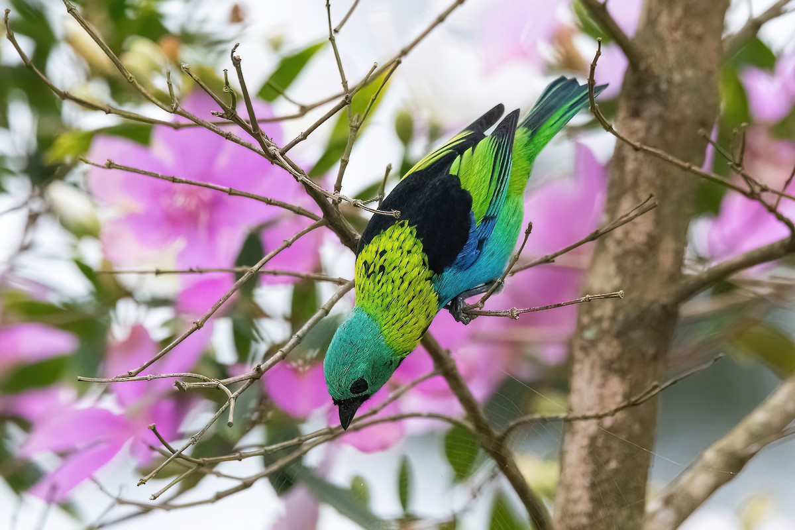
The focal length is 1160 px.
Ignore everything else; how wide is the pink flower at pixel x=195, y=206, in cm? 8.4 centimetres
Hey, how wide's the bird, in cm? 4.3 centimetres
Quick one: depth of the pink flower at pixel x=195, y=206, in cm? 47.7 centimetres
